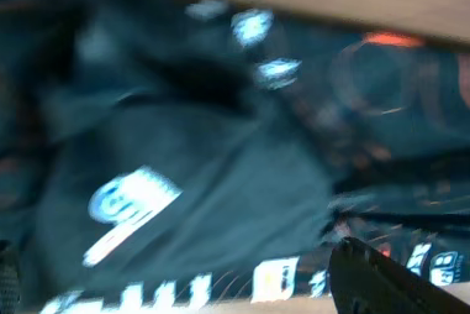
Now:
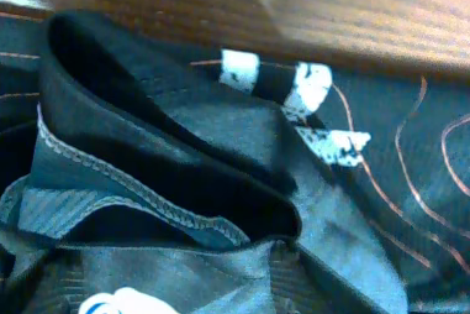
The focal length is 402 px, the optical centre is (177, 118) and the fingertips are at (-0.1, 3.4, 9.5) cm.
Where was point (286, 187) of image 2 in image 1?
[248, 82]
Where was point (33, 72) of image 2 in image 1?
[74, 11]
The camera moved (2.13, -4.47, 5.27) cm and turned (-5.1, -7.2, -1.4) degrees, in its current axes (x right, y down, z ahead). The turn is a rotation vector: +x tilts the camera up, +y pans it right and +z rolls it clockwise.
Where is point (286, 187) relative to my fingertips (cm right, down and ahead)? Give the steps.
Match in image 1: (248, 82)
Lens distortion: small
With the camera's turn undone = (248, 82) rotated by (5.1, 7.2, 1.4) degrees = (304, 46)
Disparity in y = 46 − 187 = -141 px
Pixels from centre = 46 − 118 = -72 px
Depth = (focal length × move down − pixels from centre × move ahead) ÷ disparity = (402 × (-4.47) − (-72) × 5.27) ÷ (-141) = (-1796.94 − (-379.44)) ÷ (-141) = -1417.5 ÷ (-141) = 10.1 cm
Right of the camera = (x − centre x) × depth ÷ focal length = (286 − 177) × 10.1 ÷ 402 = 2.7 cm
Down from the camera = (y − centre y) × depth ÷ focal length = (187 − 118) × 10.1 ÷ 402 = 1.7 cm
Offset = (right, down, depth) − fingertips = (2.7, 1.7, 10.1) − (-0.1, 3.4, 9.5) = (2.8, -1.7, 0.6) cm
Would closing now pinch that exact spot? maybe
